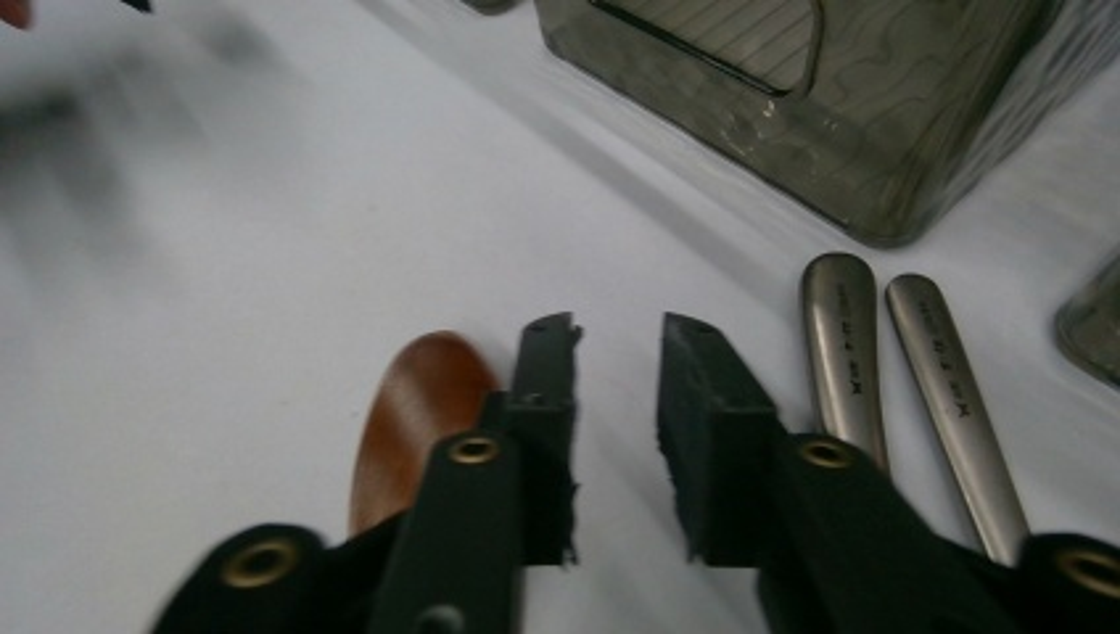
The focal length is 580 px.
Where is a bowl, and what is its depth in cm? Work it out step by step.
Location: (421, 413)
Edge pixels: (352, 494), (471, 345)
Apparent span = √((471 - 352)² + (494 - 345)²) = 191 px
Physical span ≈ 4.1 cm
Distance = focal length · physical span / apparent span = 580 · 4.1 / 191 = 12.5 cm
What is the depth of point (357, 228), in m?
0.19
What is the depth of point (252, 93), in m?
0.24
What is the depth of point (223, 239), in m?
0.20
